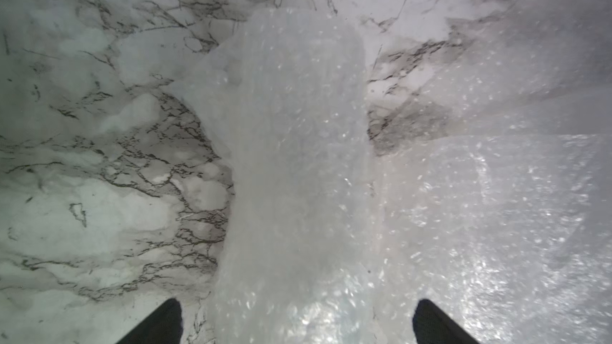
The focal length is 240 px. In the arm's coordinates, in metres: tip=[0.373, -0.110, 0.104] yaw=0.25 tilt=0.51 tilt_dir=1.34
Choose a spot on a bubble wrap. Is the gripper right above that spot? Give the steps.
Bubble wrap: at (273, 93)
Spot straight below the gripper: (285, 290)
Gap right in the picture ≈ -0.003 m
Gap up in the picture ≈ 0.088 m
Picture right, in the arm's axes = (cos(yaw), sin(yaw)) = (cos(0.25), sin(0.25)) = (0.969, 0.247)
Picture up, in the arm's axes = (-sin(yaw), cos(yaw)) = (-0.247, 0.969)
Move = gap right × picture right + gap up × picture up = -0.003 × (0.969, 0.247) + 0.088 × (-0.247, 0.969) = (-0.025, 0.085) m
New position = tip + move = (0.373, -0.110) + (-0.025, 0.085) = (0.348, -0.025) m
Distance to move = √((-0.025)² + 0.085²) = 0.089 m
Lined up (within 0.02 m)? 0.089 ≥ 0.02, so no
